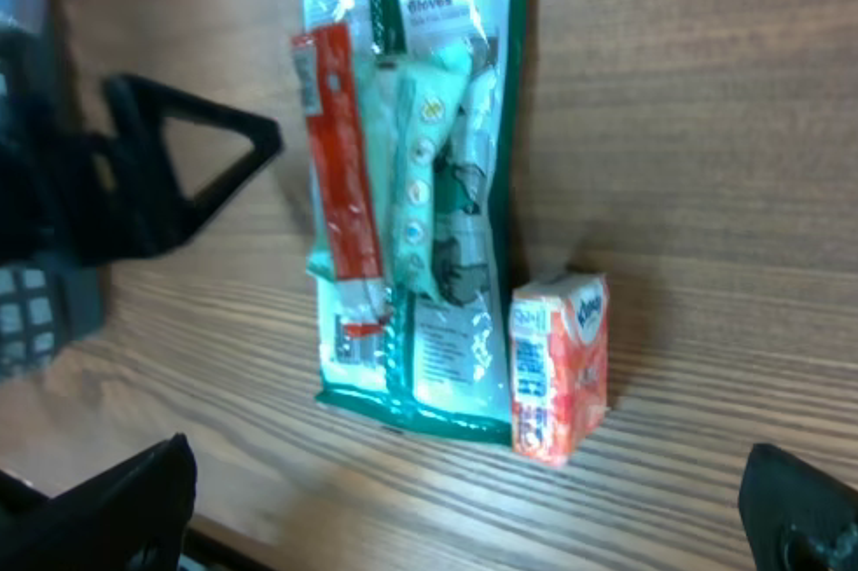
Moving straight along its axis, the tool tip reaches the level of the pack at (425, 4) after 22.5 cm.
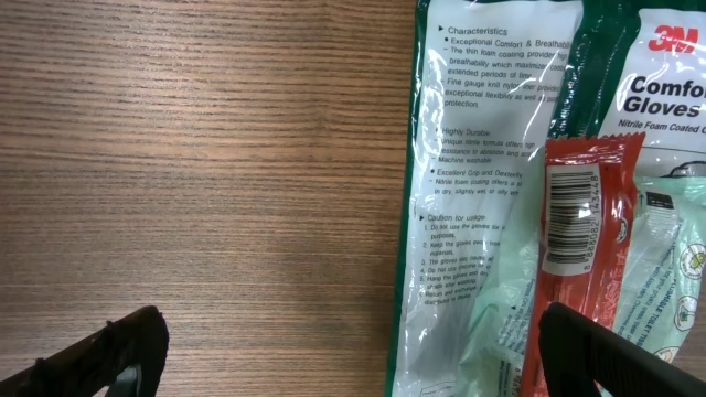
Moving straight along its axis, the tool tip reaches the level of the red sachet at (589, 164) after 2.1 cm.
